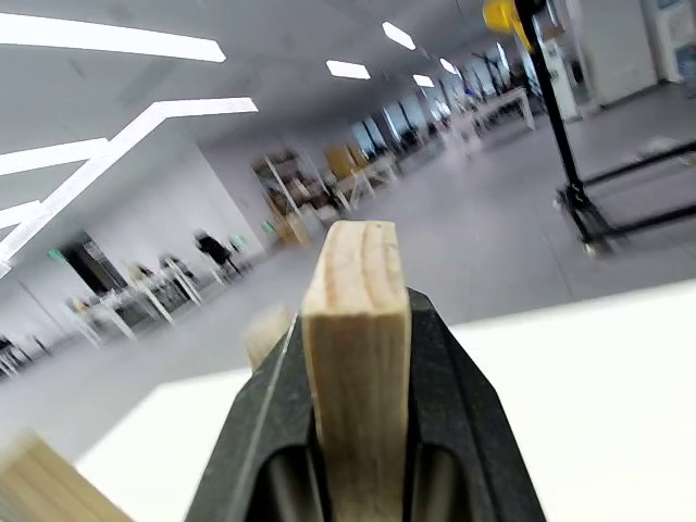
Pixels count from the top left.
Taking depth into account, the point at (377, 477) and the point at (333, 250) are 5cm apart.
Taking depth into account, the point at (617, 427) and the point at (284, 343) are 33cm apart.
Taking depth into account, the point at (427, 315) and the point at (680, 383) are 35cm apart.
In camera coordinates, the point at (284, 343) has a depth of 7cm.
The camera sees the point at (427, 315) at a depth of 7cm.
From the lens, the point at (617, 427) is about 28cm away.
The depth of the point at (333, 250) is 7cm.
